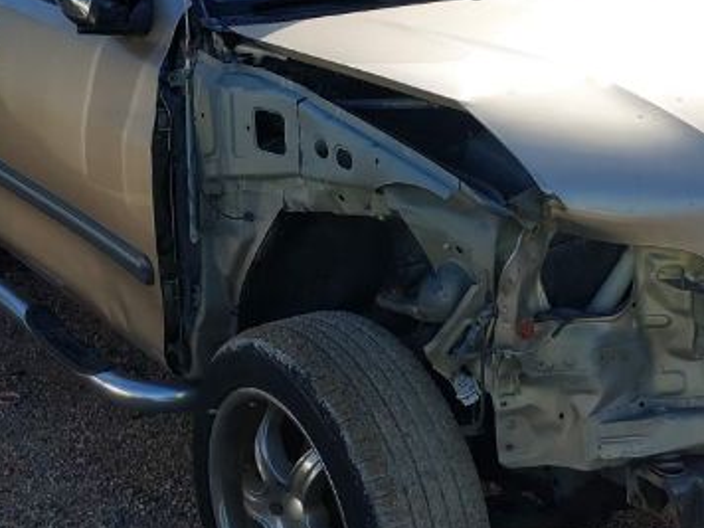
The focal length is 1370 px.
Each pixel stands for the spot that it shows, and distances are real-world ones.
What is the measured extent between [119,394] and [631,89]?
1.63 m

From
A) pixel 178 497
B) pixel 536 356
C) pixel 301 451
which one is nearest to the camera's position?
pixel 536 356

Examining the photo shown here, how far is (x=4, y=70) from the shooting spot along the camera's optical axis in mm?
4200

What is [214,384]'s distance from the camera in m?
3.21

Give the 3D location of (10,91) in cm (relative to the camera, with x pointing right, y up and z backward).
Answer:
(-103, 52, -419)

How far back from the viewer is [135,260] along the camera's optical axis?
3.66m

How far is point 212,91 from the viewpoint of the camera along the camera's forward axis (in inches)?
130

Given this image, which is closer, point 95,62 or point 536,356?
point 536,356

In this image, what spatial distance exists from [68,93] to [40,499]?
1226 mm

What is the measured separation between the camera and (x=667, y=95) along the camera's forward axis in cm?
277

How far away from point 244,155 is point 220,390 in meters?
0.55

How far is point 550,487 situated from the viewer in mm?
3041

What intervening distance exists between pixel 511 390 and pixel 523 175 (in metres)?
0.44

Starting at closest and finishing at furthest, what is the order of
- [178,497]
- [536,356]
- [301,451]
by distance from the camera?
[536,356] < [301,451] < [178,497]

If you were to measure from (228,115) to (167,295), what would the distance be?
551mm

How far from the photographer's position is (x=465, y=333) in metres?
2.76

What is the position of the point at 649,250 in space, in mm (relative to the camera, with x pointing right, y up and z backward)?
(568, 26, -2603)

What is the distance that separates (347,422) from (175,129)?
0.99m

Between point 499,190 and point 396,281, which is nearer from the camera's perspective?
point 499,190

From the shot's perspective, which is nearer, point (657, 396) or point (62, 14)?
point (657, 396)

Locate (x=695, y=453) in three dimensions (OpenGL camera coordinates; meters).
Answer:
(0.67, -0.37, -2.69)

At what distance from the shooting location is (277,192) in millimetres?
3201

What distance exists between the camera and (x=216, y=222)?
3429 millimetres
